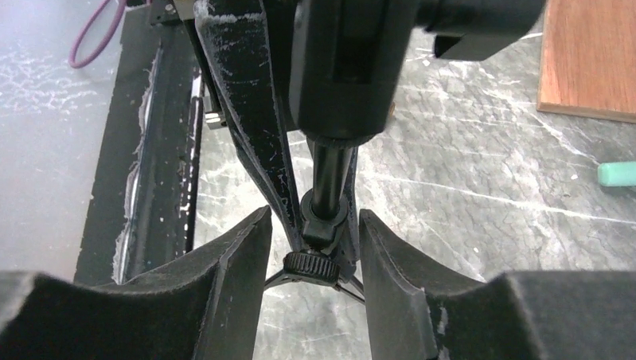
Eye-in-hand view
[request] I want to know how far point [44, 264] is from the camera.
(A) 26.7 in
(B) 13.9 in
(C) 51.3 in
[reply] (B)
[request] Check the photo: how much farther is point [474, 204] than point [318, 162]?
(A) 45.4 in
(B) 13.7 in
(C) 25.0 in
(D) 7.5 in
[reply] (D)
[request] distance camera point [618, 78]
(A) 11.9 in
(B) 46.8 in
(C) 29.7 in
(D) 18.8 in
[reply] (A)
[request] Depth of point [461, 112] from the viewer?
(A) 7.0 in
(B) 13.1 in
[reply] (B)
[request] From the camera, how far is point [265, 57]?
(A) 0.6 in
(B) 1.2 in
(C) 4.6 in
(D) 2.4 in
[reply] (C)
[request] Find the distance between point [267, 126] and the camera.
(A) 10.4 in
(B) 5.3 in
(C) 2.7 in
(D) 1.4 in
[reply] (B)
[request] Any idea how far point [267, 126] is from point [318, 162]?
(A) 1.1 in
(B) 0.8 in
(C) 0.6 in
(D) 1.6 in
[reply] (D)
